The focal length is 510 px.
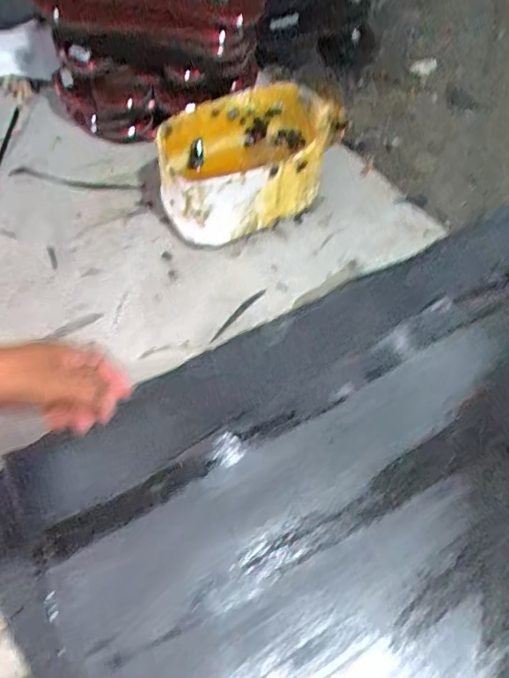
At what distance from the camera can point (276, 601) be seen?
0.444 metres

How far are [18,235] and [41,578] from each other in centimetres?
38.8

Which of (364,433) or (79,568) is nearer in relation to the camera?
(79,568)

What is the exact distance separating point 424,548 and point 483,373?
0.200 meters

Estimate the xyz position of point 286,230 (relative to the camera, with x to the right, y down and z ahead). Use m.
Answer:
(0.039, -0.132, 0.624)

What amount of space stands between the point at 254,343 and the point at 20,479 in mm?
264

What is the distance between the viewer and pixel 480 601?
1.490 ft

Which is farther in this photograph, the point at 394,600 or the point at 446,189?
the point at 446,189

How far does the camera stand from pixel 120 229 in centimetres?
62.1

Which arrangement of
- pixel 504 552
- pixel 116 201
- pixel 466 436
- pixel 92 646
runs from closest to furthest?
pixel 92 646, pixel 504 552, pixel 466 436, pixel 116 201

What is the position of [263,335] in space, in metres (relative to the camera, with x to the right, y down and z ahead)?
(0.010, -0.004, 0.561)

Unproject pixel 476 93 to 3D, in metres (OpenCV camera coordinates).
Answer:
(0.346, -0.382, 0.798)

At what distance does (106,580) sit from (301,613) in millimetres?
171

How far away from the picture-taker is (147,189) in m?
0.646

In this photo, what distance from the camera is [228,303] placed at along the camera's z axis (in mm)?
583

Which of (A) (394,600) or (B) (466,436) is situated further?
(B) (466,436)

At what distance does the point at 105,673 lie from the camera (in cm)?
41.5

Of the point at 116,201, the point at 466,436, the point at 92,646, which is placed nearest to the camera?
the point at 92,646

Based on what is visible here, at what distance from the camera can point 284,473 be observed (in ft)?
1.615

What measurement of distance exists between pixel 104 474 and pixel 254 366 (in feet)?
0.594

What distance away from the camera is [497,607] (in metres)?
0.453

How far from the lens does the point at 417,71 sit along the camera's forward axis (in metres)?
0.807

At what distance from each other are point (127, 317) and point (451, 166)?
50.0 cm
